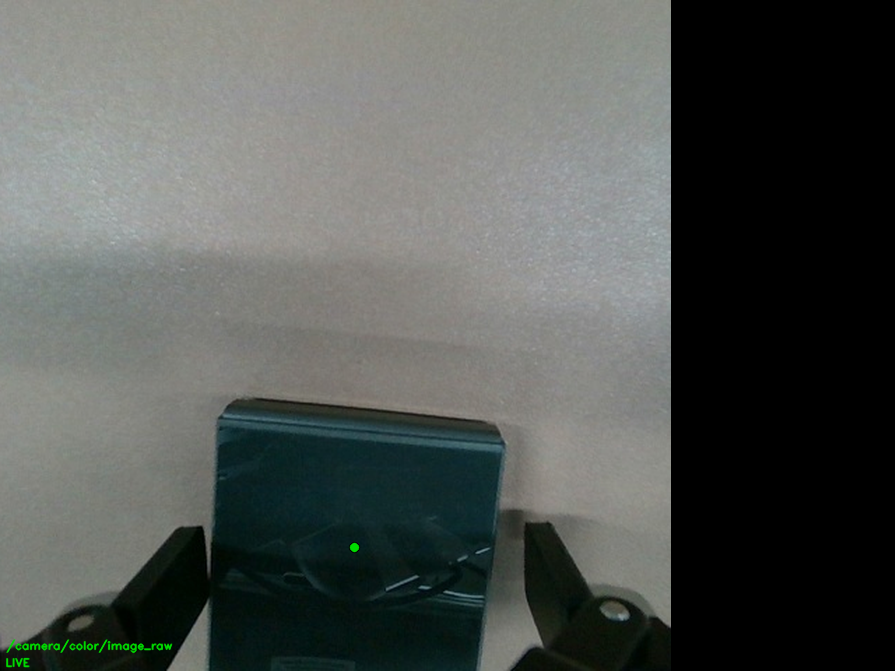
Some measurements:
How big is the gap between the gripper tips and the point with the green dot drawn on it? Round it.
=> 0.03 metres.
